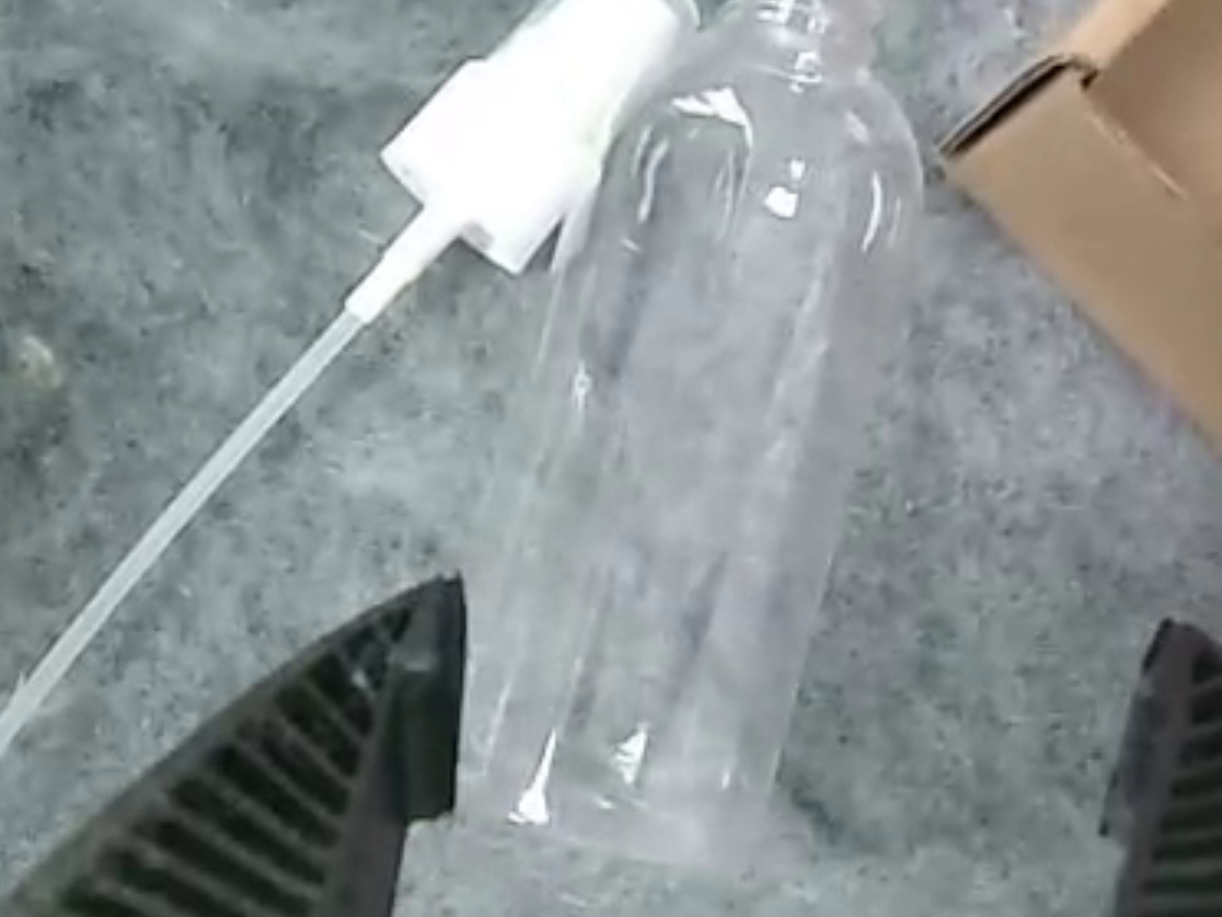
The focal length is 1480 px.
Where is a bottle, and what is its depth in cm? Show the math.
Position in the image: (671, 478)
Edges: (542, 336), (865, 423)
Size in pixels = sqrt((865 - 542)**2 + (423 - 336)**2) = 335 px
Real size ~ 4.6 cm
Depth = focal length * real size / size in pixels = 1480 * 4.6 / 335 = 20.3 cm
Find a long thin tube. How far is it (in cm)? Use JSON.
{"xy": [57, 658], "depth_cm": 19.7}
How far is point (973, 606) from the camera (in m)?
0.200
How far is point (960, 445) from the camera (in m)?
0.201
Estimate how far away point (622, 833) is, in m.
0.197
